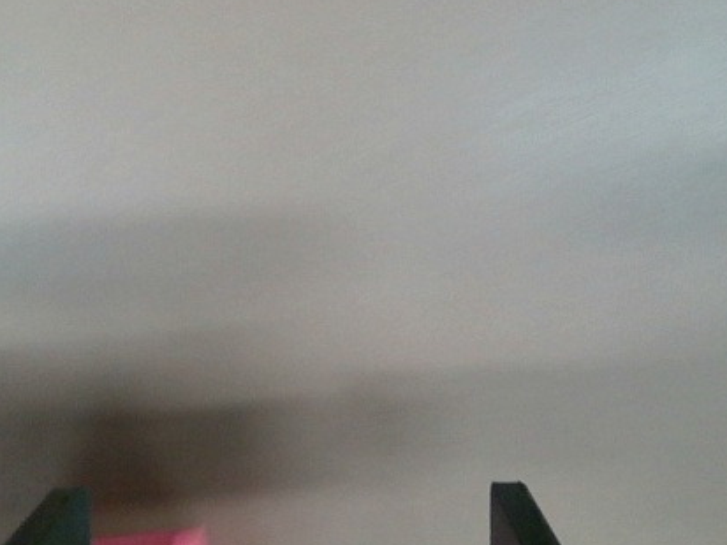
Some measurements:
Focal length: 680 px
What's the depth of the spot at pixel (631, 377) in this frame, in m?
The depth is 0.26 metres.
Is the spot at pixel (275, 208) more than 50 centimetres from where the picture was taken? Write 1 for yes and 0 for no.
0
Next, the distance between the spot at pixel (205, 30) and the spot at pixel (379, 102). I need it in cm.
Straight line: 7 centimetres.
